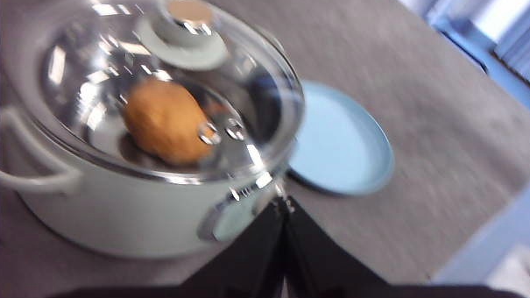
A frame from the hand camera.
Does the end effector need a leftward or rightward shift to align with the potato seen at (x=165, y=120)?
Options: right | left
Answer:
left
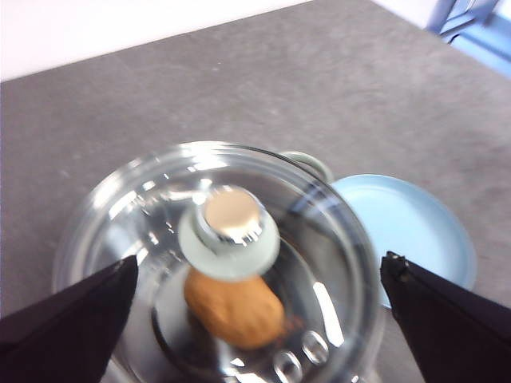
Does the end effector need a leftward or rightward shift to align with the lid?
Options: right | left
Answer:
left
